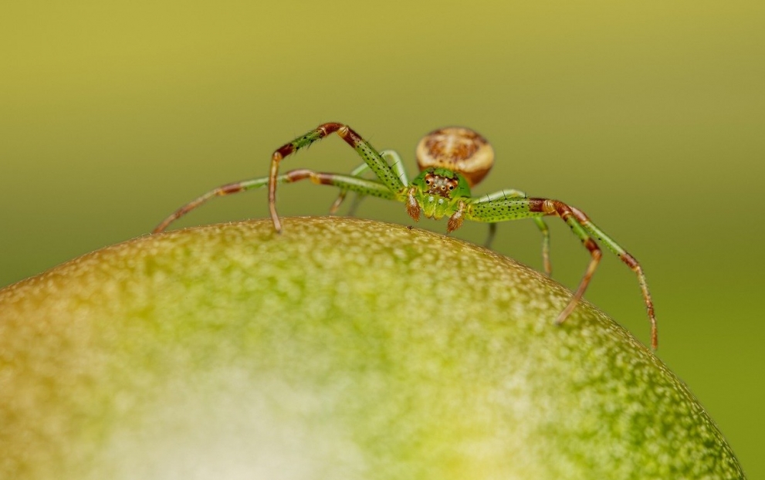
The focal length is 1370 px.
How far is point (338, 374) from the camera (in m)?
0.037
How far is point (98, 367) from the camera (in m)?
0.037
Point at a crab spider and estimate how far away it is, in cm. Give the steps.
Pixel: (439, 195)
Endpoints: (188, 203), (636, 261)
Apparent size = √((636 - 188)² + (261 - 203)²) = 452 px
Actual size ≈ 1.8 cm
Distance from the camera = focal length · actual size / apparent size = 1370 · 1.8 / 452 = 5.5 cm
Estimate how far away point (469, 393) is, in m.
0.037
